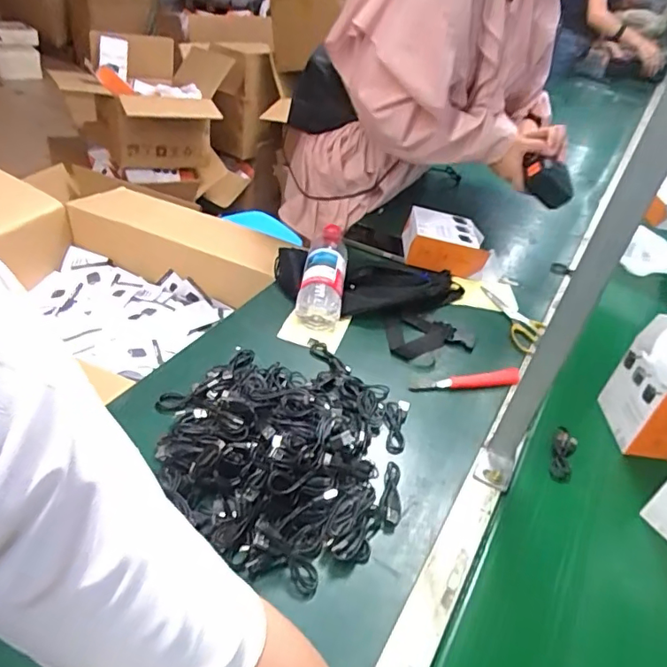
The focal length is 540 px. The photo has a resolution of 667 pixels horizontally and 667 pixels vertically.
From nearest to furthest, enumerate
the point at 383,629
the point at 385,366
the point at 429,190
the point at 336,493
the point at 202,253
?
the point at 383,629 < the point at 336,493 < the point at 385,366 < the point at 202,253 < the point at 429,190

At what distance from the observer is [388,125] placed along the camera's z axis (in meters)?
0.847

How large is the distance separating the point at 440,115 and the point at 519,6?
262mm

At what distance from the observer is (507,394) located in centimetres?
73.1

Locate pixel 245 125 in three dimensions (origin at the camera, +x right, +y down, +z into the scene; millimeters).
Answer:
(-360, -852, 2196)

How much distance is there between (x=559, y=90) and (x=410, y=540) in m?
2.406

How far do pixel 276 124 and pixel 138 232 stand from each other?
1.172m

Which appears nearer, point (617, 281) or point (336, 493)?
point (336, 493)

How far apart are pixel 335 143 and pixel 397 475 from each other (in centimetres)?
66.7

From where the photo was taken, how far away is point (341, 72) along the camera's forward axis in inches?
35.77

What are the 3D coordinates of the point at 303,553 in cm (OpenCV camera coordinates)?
(-2.8, 20.9, 51.0)

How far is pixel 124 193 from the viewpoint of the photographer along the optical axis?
3.800 feet

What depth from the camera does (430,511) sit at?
1.877 ft

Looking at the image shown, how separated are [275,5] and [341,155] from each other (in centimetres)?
125.5

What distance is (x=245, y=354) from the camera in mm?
722

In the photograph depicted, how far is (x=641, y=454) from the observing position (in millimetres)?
679

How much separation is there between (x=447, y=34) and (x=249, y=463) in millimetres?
670

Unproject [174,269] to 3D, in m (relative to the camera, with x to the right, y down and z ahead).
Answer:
(-0.312, -0.126, 1.054)

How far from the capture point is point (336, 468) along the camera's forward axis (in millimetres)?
543

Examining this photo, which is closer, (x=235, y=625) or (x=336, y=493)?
(x=235, y=625)

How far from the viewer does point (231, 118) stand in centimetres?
227.0

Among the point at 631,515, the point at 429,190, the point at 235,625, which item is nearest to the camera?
the point at 235,625
